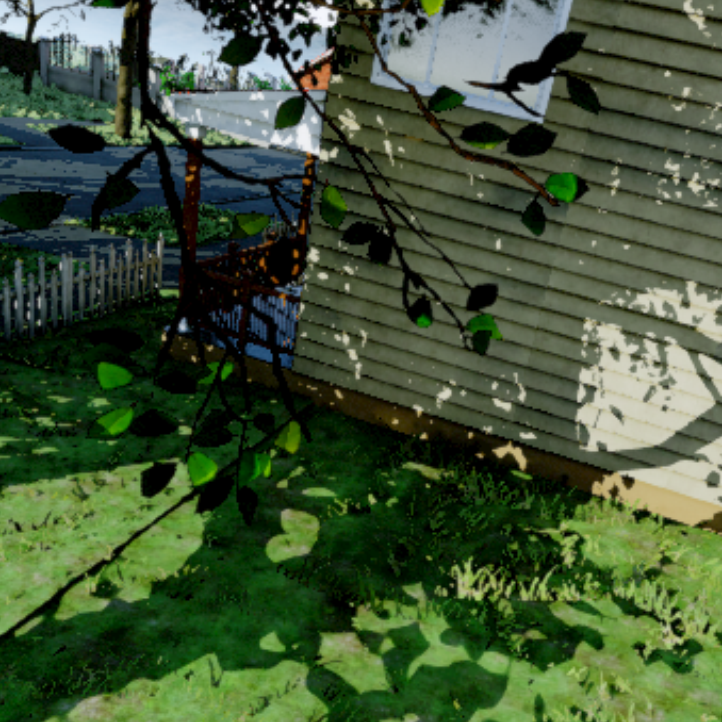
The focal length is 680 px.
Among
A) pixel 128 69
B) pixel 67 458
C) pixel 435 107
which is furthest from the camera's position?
pixel 128 69

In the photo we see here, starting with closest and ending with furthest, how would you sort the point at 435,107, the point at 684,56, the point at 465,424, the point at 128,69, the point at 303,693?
the point at 435,107, the point at 303,693, the point at 684,56, the point at 465,424, the point at 128,69

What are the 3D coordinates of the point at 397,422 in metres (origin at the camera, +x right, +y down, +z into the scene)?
(0.53, 0.82, 8.96)

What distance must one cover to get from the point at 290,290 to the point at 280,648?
312 inches

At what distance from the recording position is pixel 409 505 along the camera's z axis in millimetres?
7350

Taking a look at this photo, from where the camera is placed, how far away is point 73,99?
34867 mm

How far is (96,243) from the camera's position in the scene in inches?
593

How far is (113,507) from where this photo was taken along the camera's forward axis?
6.77 meters

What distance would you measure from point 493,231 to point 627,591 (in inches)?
164

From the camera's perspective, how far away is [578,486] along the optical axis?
8.20 meters

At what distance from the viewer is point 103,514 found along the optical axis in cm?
667

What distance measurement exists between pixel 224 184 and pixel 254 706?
2142 cm

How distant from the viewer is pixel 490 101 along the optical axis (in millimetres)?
7324

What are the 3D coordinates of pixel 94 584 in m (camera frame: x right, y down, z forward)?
(-2.04, 1.78, 5.81)

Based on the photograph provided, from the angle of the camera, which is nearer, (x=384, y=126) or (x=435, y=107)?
(x=435, y=107)

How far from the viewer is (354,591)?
6095 mm

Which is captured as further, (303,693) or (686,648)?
(686,648)

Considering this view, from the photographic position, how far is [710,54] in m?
6.29

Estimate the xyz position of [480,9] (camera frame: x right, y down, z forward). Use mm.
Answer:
(1295, -3703, 7130)

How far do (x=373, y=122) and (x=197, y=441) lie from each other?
664 cm

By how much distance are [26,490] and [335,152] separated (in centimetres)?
475

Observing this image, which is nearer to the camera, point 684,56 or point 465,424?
point 684,56

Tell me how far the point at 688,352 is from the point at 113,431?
704cm
